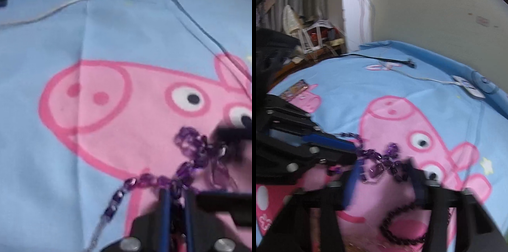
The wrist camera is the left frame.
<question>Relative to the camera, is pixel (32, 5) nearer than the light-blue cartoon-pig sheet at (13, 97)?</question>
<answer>No.</answer>
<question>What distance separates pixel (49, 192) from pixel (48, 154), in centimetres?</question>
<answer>2.3 centimetres.</answer>
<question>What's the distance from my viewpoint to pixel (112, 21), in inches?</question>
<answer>9.0 inches.</answer>
